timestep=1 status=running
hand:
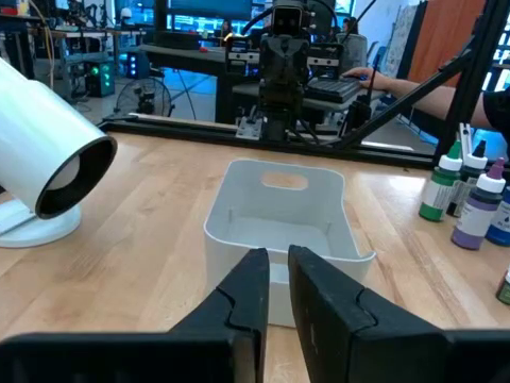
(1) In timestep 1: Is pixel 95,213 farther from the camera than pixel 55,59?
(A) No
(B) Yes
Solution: (A) No
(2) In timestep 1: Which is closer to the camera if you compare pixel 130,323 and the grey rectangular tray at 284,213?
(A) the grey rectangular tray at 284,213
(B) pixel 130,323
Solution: (B) pixel 130,323
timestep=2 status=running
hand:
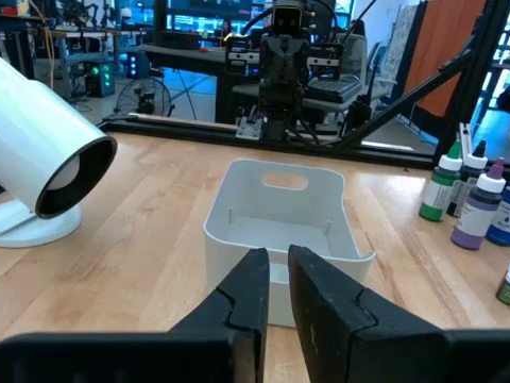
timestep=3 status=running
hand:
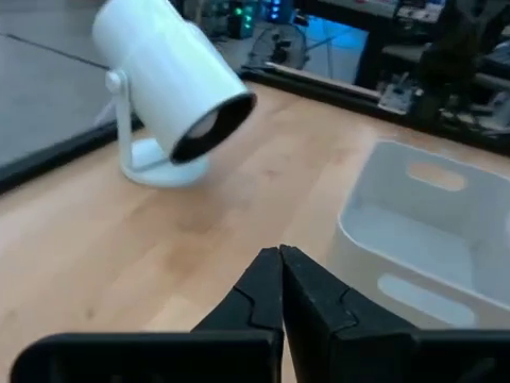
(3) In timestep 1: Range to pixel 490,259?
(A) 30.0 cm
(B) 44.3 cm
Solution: (B) 44.3 cm
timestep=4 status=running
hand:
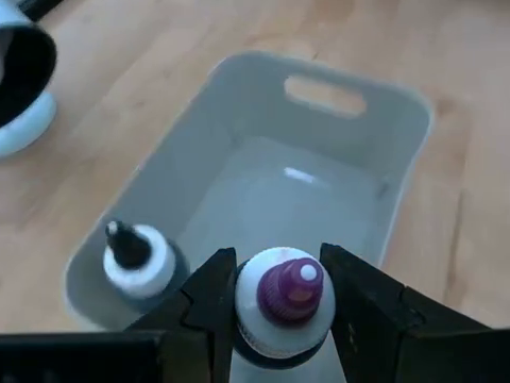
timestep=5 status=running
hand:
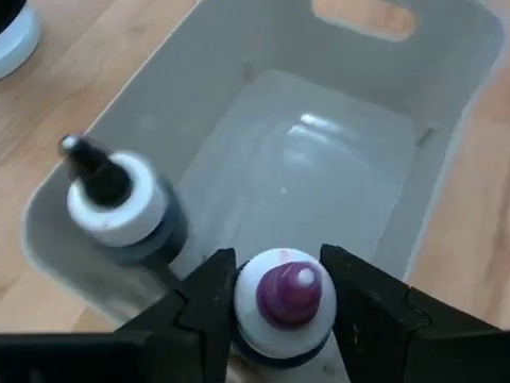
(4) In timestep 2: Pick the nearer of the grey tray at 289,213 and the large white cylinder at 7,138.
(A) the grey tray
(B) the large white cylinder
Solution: (B) the large white cylinder
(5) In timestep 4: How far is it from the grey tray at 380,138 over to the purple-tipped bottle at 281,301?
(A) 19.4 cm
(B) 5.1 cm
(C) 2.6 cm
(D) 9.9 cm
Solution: (A) 19.4 cm
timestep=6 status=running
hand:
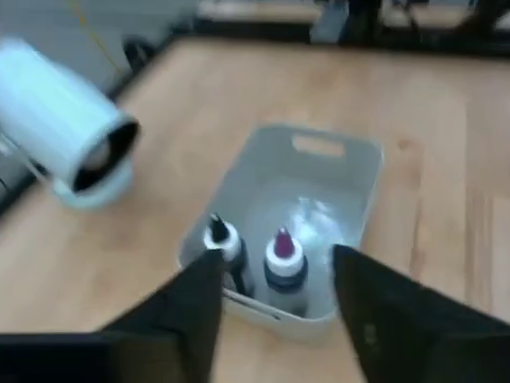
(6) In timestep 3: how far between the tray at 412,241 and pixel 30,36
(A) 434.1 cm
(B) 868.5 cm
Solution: (A) 434.1 cm
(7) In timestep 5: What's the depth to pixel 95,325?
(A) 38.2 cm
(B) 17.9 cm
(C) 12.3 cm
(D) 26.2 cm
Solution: (B) 17.9 cm
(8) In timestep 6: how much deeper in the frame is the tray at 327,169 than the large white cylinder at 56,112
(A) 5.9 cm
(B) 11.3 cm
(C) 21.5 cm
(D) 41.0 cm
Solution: (A) 5.9 cm
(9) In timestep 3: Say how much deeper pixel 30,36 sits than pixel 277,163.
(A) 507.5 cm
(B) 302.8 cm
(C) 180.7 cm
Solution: (B) 302.8 cm
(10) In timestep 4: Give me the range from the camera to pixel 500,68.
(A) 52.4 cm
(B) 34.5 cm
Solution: (B) 34.5 cm
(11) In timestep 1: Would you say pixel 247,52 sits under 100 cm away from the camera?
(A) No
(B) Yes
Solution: (B) Yes
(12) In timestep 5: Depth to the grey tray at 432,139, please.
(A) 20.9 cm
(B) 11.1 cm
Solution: (A) 20.9 cm
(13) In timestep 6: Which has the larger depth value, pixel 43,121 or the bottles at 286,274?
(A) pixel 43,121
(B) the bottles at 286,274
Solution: (A) pixel 43,121
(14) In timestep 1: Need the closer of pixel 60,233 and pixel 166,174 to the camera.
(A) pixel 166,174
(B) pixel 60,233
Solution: (B) pixel 60,233
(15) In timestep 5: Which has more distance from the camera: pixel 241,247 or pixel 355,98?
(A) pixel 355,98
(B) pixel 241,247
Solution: (A) pixel 355,98
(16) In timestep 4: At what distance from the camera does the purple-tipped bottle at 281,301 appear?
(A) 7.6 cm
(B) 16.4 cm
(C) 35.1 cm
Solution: (A) 7.6 cm
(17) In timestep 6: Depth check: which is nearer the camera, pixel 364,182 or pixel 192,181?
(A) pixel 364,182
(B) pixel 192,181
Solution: (A) pixel 364,182
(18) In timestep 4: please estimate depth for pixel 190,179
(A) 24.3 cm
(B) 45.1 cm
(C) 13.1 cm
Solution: (A) 24.3 cm
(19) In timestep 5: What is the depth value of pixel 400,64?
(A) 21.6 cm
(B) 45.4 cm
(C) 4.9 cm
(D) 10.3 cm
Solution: (A) 21.6 cm
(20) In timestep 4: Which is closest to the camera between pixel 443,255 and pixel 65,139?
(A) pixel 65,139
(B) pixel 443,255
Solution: (B) pixel 443,255
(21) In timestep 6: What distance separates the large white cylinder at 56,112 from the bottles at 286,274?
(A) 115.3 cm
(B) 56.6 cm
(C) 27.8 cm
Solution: (C) 27.8 cm
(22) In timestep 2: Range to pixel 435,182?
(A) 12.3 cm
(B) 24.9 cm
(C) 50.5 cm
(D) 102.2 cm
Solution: (C) 50.5 cm
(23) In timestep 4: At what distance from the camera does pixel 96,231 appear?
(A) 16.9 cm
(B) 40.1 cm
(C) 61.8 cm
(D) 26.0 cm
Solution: (A) 16.9 cm
